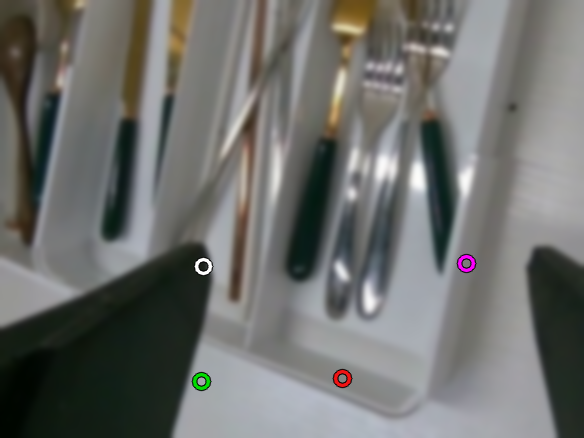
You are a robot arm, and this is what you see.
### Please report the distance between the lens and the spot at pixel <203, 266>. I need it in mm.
Looks like 155 mm.

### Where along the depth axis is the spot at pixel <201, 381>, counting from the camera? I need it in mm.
It's about 412 mm away.

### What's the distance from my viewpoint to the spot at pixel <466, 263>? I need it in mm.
296 mm from the camera.

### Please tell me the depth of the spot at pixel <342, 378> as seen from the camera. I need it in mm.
It's about 332 mm away.

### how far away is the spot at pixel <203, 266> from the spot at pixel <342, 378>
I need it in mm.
It's about 197 mm.

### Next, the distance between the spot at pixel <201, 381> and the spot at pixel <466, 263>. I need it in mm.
Roughly 199 mm in a straight line.

